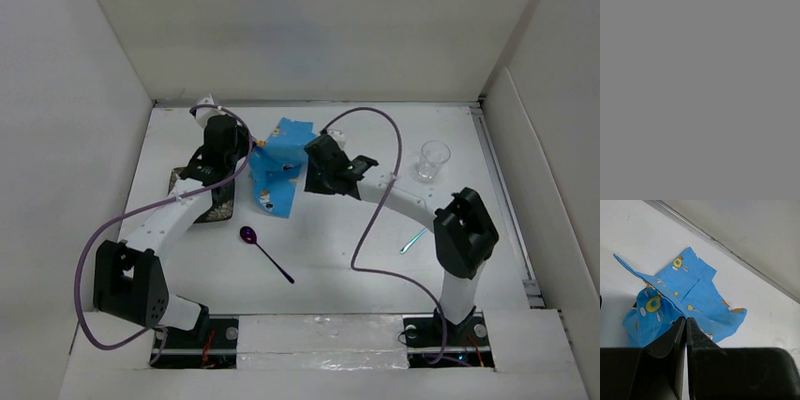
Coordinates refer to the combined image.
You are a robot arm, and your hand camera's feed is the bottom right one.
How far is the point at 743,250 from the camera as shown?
0.554 meters

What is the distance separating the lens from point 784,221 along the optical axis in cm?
43.0

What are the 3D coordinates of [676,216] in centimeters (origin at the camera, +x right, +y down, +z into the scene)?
(-6.4, -22.9, 44.5)

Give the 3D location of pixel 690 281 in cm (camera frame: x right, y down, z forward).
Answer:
(-2.4, -4.7, 42.3)

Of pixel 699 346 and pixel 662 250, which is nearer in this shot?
pixel 699 346

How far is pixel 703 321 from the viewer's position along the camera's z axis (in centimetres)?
37.8

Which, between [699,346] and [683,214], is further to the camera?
[683,214]

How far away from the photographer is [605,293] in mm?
302

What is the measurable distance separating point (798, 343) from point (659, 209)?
2.285 ft

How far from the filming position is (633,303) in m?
0.329

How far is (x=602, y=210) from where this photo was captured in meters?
0.332

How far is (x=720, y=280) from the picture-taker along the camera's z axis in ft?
1.597

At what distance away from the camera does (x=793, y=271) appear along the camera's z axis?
1.999ft

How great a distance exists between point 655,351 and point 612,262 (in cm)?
31.1

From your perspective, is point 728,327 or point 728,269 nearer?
point 728,327

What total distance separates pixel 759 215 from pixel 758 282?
23.8 cm

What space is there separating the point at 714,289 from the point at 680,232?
18.0cm

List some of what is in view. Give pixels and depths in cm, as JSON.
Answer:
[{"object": "raised blue cloth", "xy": [699, 295], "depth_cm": 42.9}]
